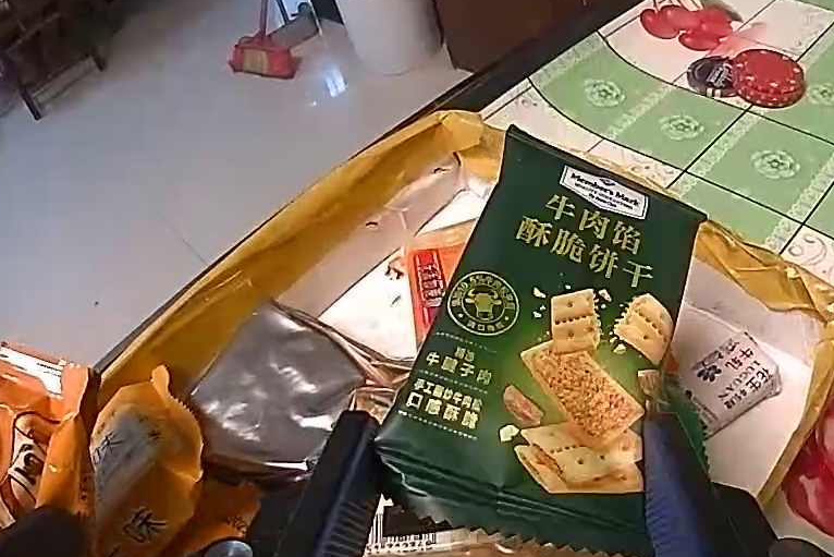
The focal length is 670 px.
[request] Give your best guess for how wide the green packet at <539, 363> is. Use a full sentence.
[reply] The span of the green packet at <539, 363> from edge to edge is 4.3 cm.
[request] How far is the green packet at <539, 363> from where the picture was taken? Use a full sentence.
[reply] The distance from the camera to the green packet at <539, 363> is 11.9 cm.
